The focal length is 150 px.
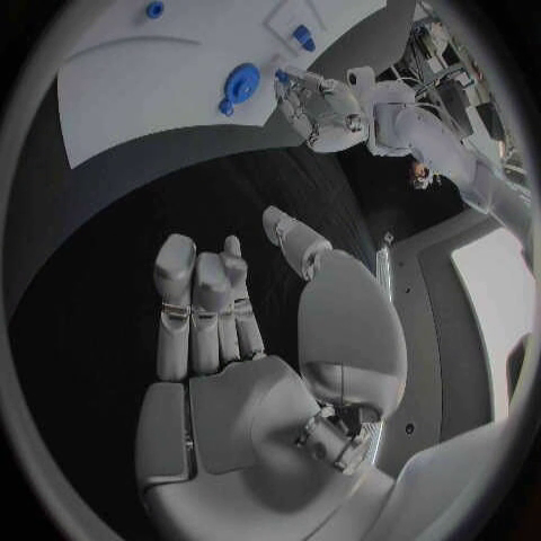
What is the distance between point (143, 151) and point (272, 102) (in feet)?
0.886

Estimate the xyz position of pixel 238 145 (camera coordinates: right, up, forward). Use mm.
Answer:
(-73, 259, 342)

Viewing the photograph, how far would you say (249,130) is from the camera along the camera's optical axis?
31.0cm

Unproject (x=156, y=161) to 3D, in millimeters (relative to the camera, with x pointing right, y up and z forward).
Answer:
(-182, 143, 186)

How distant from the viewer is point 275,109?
0.962ft

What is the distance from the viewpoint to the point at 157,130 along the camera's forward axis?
0.141m

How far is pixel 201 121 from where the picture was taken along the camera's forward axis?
0.189 meters

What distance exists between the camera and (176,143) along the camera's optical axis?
7.54 inches

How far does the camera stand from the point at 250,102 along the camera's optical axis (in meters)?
0.220

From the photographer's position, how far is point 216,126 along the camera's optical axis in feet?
0.746

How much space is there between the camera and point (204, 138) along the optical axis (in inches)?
9.12

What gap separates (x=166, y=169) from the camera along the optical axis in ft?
0.729

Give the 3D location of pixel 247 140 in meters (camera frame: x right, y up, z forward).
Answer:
(-0.051, 0.276, 0.346)
